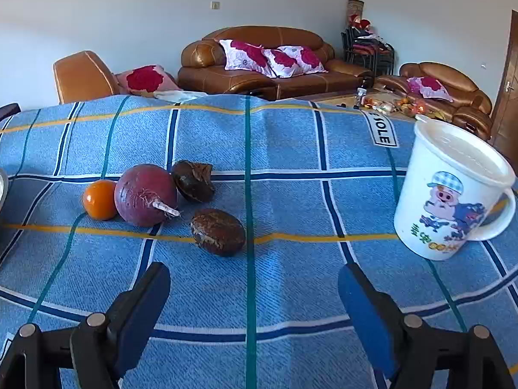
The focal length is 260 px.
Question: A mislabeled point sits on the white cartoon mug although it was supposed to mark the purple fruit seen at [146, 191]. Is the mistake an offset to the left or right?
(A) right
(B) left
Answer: (A) right

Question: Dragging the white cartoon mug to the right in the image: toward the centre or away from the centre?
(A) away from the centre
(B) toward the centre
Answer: (A) away from the centre

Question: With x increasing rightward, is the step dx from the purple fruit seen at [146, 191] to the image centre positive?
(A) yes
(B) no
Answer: (A) yes

